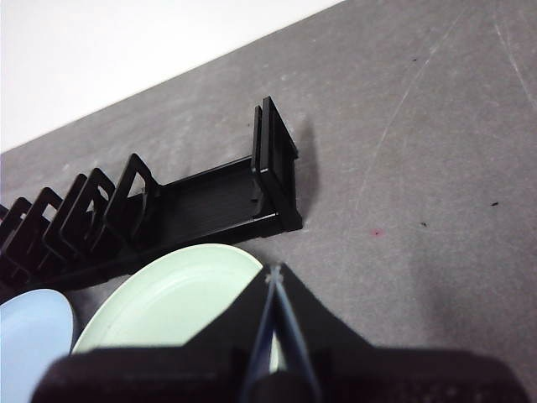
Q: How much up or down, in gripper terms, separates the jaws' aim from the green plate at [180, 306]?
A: down: 149 mm
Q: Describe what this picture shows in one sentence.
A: A gripper is held over a scratched grey surface with a black slotted rack and two pale round plates, one green and one blue.
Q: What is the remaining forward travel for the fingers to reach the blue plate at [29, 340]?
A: 210 mm
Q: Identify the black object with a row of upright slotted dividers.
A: It is a rack, apparently a dish rack.
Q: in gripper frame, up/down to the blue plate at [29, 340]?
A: down: 216 mm
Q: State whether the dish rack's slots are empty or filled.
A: Empty
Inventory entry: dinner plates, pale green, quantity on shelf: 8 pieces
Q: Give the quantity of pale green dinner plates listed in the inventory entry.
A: 8 pieces
